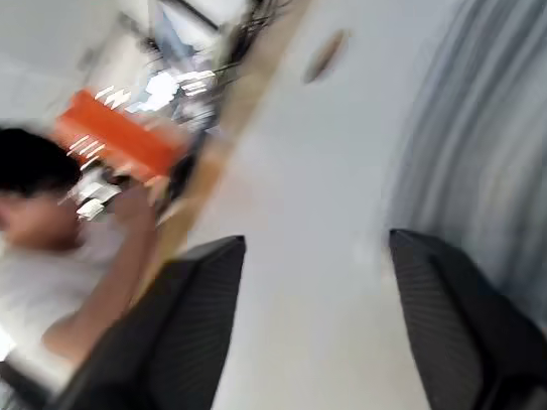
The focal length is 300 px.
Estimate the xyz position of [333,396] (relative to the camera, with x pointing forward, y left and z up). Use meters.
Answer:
(0.116, -0.024, -0.077)

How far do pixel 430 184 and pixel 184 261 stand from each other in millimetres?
93

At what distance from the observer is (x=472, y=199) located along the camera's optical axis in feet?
0.32

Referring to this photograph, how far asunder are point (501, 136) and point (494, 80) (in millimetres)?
27

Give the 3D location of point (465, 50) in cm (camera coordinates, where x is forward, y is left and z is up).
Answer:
(13.2, -8.3, 6.6)

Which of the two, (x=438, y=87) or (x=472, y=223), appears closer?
(x=472, y=223)

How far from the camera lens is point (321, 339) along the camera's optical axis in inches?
5.30

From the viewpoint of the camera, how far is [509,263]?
0.259 ft

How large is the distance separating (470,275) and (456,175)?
2.22 inches

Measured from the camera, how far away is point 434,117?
0.13 meters

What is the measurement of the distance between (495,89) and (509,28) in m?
0.03

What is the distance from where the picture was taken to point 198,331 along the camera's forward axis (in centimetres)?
6.8

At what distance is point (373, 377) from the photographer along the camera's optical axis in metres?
0.10

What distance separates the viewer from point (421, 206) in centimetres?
11.3

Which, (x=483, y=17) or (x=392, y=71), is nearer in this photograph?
(x=483, y=17)

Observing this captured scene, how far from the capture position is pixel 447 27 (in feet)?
0.49

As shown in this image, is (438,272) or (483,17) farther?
(483,17)

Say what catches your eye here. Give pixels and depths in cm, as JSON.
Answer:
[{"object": "striped cloth", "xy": [526, 124], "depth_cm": 9.5}]
